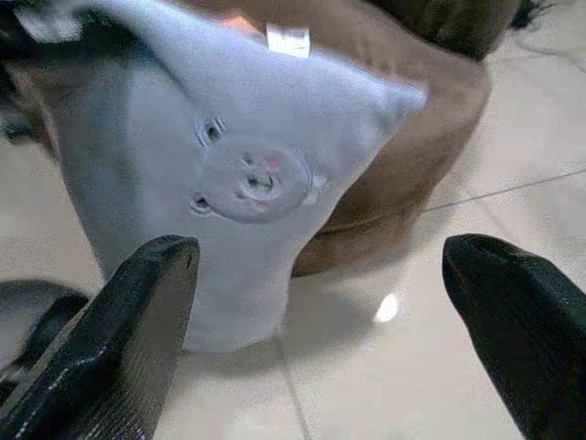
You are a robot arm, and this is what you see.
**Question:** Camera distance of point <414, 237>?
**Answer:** Looks like 77.2 centimeters.

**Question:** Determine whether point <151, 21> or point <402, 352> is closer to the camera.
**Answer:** Point <151, 21>.

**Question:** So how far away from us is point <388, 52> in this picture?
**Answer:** Estimated at 47.7 centimeters.

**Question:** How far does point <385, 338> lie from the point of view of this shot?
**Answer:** It's roughly 62.9 centimeters from the lens.

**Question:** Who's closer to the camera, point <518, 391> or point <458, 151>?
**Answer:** The nearer one is point <518, 391>.

